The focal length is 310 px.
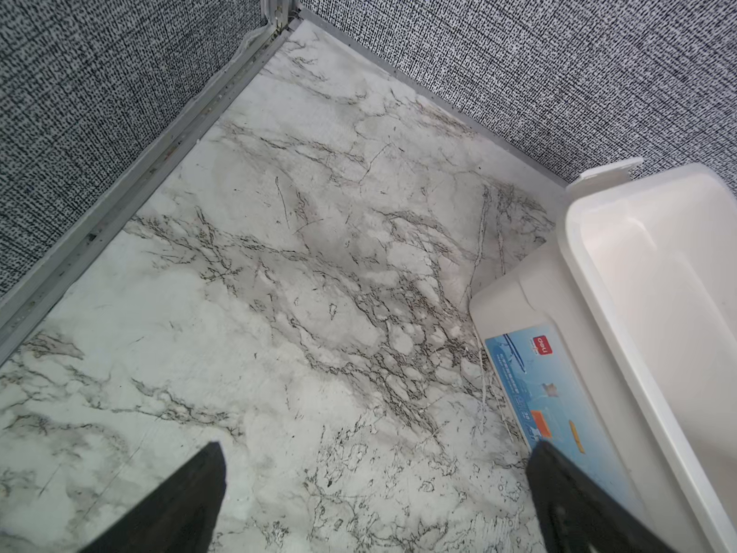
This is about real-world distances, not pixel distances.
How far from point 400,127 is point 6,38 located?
36.6 centimetres

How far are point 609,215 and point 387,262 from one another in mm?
209

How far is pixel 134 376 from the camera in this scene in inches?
10.34

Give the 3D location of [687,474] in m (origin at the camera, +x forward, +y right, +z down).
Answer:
(0.179, 0.193, 0.112)

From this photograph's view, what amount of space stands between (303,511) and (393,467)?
0.087 m

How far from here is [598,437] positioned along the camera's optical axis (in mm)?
245

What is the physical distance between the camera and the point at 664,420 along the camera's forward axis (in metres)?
0.185

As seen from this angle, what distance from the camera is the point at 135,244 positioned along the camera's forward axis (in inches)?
11.63

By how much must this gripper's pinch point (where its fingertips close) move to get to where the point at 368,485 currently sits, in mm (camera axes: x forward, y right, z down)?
(190, -1, 129)

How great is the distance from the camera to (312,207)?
0.358 meters

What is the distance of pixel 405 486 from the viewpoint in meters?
0.290

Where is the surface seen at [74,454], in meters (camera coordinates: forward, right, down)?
(0.237, -0.224, 0.126)

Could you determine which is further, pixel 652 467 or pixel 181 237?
pixel 181 237

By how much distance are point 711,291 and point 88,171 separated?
653 millimetres

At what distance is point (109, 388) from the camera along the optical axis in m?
0.255

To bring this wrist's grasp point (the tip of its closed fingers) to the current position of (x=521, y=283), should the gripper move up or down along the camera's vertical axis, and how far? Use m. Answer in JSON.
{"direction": "up", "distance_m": 0.047}

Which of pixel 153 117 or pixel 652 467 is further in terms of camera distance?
pixel 153 117

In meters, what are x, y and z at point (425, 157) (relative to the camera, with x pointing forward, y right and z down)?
(0.430, 0.081, -0.153)

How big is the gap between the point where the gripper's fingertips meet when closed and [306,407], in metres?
0.215

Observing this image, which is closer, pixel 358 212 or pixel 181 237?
pixel 181 237

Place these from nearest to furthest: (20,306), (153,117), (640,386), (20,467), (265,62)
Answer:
(640,386) → (20,467) → (20,306) → (153,117) → (265,62)

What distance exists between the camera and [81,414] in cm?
24.6

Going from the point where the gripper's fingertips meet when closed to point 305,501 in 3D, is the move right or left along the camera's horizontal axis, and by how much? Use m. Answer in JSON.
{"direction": "left", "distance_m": 0.056}

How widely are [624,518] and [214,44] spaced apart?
0.546m

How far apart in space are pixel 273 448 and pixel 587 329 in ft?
0.895

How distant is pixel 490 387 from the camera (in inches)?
13.71

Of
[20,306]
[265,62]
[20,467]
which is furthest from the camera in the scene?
[265,62]
